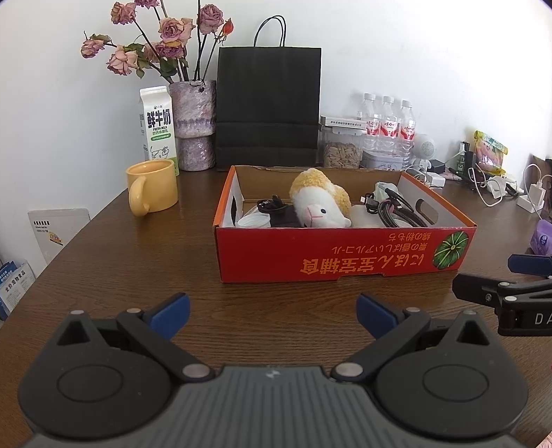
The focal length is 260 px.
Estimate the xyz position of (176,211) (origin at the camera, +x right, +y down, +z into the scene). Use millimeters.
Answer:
(-178, -23, 444)

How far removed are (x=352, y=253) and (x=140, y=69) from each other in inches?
23.54

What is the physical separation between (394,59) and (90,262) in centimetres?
89.2

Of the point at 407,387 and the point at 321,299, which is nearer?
the point at 407,387

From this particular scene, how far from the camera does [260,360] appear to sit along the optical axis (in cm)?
19.7

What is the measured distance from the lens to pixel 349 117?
70.8 centimetres

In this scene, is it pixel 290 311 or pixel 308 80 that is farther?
pixel 308 80

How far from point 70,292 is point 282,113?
57.3cm

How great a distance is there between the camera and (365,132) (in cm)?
60.8

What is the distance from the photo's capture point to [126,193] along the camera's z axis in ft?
1.721

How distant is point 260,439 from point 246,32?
79.8 centimetres

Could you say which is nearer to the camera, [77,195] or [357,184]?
[357,184]

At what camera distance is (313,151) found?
640 millimetres

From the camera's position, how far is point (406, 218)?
347 mm

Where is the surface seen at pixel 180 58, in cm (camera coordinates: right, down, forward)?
(-21.8, -38.5, 48.6)

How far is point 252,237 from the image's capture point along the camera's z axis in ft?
0.819

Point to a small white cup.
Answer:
[252,221]

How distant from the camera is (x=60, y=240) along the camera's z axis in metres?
0.856

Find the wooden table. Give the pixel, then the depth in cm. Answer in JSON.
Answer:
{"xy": [135, 263], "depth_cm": 30.8}
